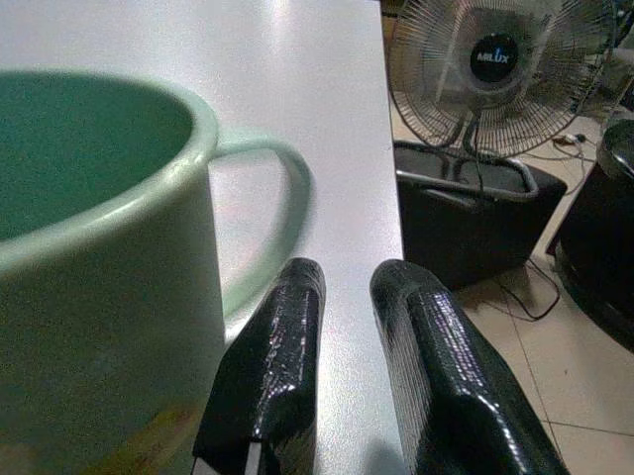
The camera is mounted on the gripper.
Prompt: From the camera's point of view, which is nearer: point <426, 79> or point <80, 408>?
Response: point <80, 408>

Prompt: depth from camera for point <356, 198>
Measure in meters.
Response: 0.207 meters

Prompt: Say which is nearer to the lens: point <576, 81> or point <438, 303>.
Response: point <438, 303>

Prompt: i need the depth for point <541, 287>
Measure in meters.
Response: 1.174 meters

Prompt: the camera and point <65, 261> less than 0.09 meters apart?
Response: yes

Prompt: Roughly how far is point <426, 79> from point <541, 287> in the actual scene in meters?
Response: 0.698 meters

